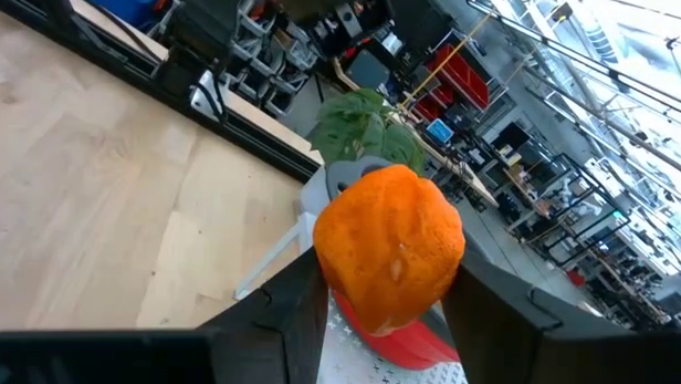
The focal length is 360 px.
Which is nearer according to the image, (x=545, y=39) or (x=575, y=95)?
(x=545, y=39)

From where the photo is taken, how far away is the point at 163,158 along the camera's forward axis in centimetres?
46.5

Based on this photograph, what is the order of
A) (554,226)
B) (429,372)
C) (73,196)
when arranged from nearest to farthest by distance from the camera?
(429,372)
(73,196)
(554,226)

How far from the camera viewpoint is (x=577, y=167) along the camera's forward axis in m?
5.106

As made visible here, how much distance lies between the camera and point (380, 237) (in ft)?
0.275

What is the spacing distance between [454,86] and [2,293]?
5310mm

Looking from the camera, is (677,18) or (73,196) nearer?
(73,196)

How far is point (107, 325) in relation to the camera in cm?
28.8

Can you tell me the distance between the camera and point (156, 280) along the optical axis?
344mm

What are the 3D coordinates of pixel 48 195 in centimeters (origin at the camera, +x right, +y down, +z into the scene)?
(-26.9, 0.3, 32.7)

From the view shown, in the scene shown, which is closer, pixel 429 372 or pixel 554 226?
pixel 429 372

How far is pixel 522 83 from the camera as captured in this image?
525.9cm

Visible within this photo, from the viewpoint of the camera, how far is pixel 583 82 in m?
4.851

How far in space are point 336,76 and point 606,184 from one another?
15.878 feet

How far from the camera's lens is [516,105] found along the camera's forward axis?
5.332 m

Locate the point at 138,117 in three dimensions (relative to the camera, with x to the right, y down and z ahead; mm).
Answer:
(-275, -101, 485)

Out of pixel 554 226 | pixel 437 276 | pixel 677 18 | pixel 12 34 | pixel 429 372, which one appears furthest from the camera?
pixel 554 226

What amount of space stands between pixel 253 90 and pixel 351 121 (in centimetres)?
186.9

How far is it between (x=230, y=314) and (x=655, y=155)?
6.146 metres

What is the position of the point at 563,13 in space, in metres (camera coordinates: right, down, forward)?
(2.872, -2.297, 4.514)

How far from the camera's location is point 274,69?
7.047ft

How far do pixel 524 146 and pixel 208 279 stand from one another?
581.2cm

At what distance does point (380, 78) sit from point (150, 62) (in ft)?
5.963
